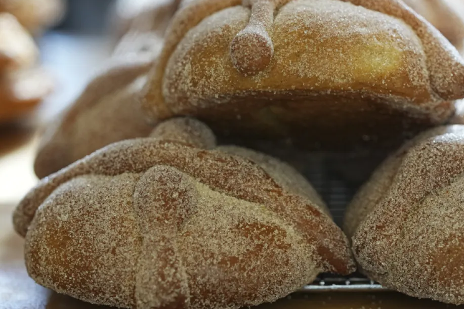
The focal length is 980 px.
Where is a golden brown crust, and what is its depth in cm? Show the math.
Pixel: (177, 224)
Endpoints: (13, 219), (345, 237)
Apparent size = sqrt((345 - 13)^2 + (237 - 219)^2) = 332 px
Actual size: about 11.5 cm
Depth = focal length * actual size / apparent size = 980 * 11.5 / 332 = 33.9 cm
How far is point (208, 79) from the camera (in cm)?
35.0
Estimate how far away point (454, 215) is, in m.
0.333
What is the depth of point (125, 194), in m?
0.341
